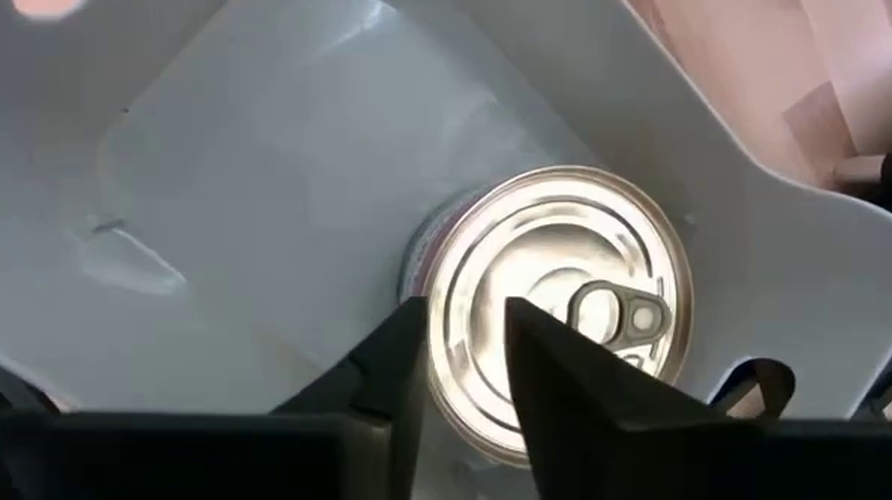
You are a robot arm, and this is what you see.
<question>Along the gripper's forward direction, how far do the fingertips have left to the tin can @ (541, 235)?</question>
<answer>Around 15 mm to go.</answer>
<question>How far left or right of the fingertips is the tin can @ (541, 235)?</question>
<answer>Best guess: 19 mm right.</answer>
